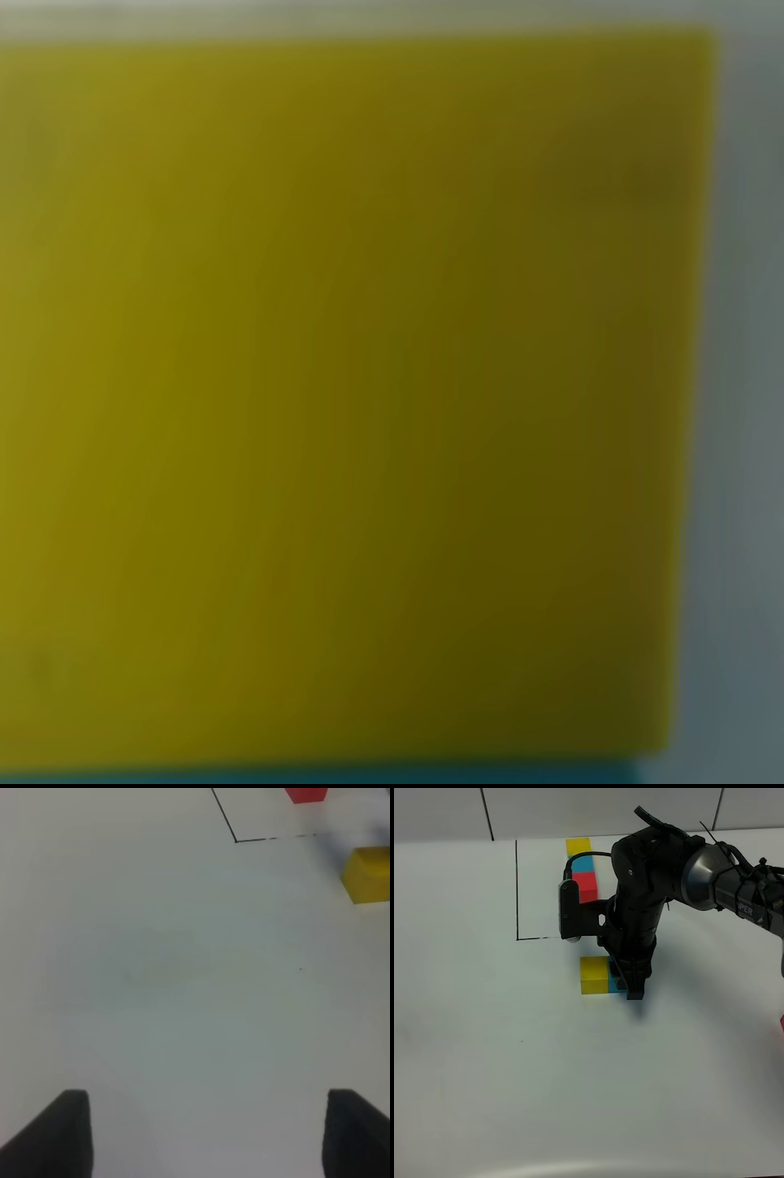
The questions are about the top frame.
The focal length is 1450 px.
(1) For this image, is point (729, 724) less than 0.08 meters away from the camera?
Solution: No
(2) For this image, is the scattered yellow block located at (314, 384) less than 0.2 meters away from the camera?
Solution: Yes
(3) What is the depth value of point (309, 552)? Round it.
Solution: 0.09 meters
(4) depth from camera for point (154, 323)
Round it.
Solution: 0.09 meters
(5) Compute the depth of point (219, 199) in camera coordinates. Round it.
Solution: 0.09 meters
